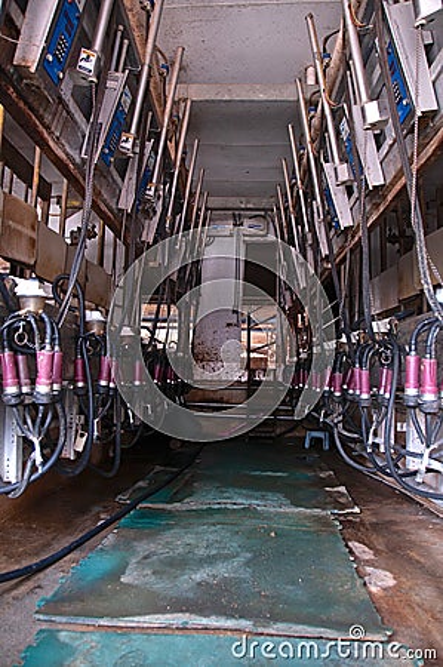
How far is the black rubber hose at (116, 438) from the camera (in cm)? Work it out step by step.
Edges: (119, 395), (94, 471)
Actual size ≈ 35.2 cm
Apparent size = √((119 - 94)² + (471 - 395)²) = 80 px
Focal length ≈ 550 px
Depth = focal length · actual size / apparent size = 550 · 35.2 / 80 = 242.0 cm
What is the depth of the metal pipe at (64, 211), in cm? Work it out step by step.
Edges: (66, 179), (61, 235)
Actual size ≈ 36.8 cm
Apparent size = √((66 - 61)² + (235 - 179)²) = 56 px
Depth = focal length · actual size / apparent size = 550 · 36.8 / 56 = 361.4 cm
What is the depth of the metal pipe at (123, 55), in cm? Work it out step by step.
Edges: (126, 38), (120, 72)
Actual size ≈ 13.7 cm
Apparent size = √((126 - 120)² + (72 - 38)²) = 35 px
Depth = focal length · actual size / apparent size = 550 · 13.7 / 35 = 215.3 cm
